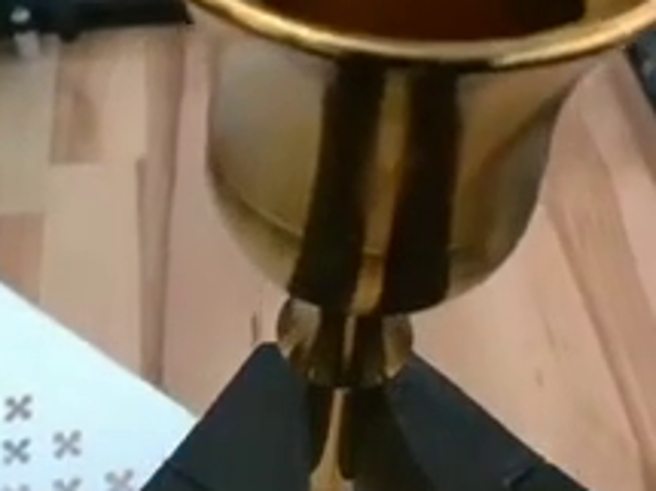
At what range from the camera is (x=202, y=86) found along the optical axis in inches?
19.67

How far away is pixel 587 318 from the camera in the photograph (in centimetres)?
41.7

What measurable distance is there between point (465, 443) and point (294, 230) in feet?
0.07

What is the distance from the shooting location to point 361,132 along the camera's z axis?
0.08 meters

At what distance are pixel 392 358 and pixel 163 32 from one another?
0.46 meters

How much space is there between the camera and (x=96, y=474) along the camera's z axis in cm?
21.7

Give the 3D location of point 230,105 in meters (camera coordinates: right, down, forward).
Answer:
(-0.009, -0.012, 0.084)

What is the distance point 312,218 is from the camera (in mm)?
86

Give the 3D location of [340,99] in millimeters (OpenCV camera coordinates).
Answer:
(1, -11, 74)

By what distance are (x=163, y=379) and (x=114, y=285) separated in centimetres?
5.3

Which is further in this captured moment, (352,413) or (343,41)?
(352,413)

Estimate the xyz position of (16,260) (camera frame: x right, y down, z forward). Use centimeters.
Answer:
(-13.7, 0.7, 42.4)

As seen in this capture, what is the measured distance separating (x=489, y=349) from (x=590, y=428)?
0.158 feet

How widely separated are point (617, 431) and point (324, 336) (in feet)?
1.03

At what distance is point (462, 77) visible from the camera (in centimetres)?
7.2

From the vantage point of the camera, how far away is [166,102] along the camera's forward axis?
19.37 inches

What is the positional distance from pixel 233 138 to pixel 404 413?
0.092ft

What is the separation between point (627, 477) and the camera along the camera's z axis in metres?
0.37

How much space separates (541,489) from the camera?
0.07 metres
